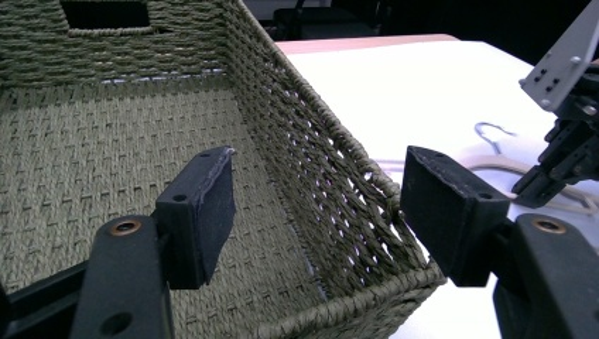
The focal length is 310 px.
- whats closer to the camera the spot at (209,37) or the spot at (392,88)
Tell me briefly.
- The spot at (209,37), by the look of it.
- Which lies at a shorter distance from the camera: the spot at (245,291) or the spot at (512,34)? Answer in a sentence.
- The spot at (245,291) is the nearer one.
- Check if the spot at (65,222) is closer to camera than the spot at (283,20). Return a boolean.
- True
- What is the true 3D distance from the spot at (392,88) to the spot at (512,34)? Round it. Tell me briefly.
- About 80 cm.
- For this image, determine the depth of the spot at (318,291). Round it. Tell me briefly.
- Approximately 22 cm.
